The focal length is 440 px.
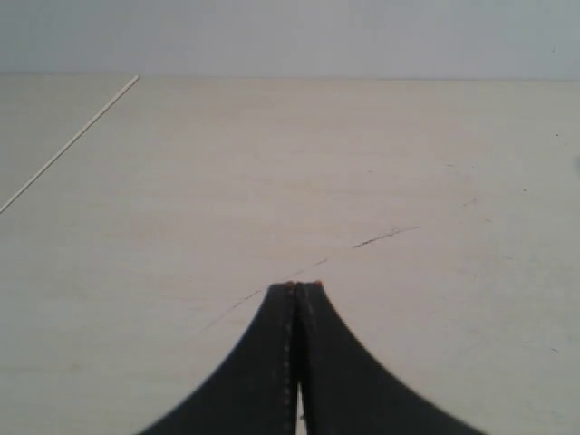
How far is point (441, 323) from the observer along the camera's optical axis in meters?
0.313

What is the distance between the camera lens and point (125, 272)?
0.368 m

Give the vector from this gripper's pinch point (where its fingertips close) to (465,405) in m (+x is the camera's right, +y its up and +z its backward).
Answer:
(0.103, -0.092, -0.147)

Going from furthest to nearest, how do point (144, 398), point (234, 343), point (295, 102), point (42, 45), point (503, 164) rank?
point (42, 45) → point (295, 102) → point (503, 164) → point (234, 343) → point (144, 398)

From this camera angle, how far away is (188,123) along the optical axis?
22.80 inches

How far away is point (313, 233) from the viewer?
1.297 ft

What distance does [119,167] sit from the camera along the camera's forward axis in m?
0.500

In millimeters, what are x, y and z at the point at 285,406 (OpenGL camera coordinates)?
(0, -31, -66)

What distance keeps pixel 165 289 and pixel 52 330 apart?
82 mm

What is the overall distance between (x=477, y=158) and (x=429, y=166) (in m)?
0.055

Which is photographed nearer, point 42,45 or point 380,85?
point 380,85

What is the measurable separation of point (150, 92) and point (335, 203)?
14.92 inches

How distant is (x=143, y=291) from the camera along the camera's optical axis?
0.350 m

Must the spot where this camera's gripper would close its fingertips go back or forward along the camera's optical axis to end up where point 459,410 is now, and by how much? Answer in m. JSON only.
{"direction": "forward", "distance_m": 0.145}

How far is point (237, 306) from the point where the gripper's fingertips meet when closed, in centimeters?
22.3

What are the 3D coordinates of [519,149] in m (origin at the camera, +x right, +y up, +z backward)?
(0.253, 0.052, -0.491)

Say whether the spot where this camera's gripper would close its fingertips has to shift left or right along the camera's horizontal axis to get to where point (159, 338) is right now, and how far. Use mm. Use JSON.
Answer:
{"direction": "left", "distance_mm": 92}

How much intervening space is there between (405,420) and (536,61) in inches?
26.87

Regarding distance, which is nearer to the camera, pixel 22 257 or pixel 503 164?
pixel 22 257

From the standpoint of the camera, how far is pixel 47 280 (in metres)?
0.365

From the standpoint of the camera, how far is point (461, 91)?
618 mm

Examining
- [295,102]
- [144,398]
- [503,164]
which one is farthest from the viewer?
[295,102]

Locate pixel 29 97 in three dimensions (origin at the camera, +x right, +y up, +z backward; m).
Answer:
(-0.382, 0.147, -0.666)

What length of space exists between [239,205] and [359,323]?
0.173 m

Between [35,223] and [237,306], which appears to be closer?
[237,306]

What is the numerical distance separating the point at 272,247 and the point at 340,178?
0.121 meters

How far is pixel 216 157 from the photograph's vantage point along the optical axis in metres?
0.507
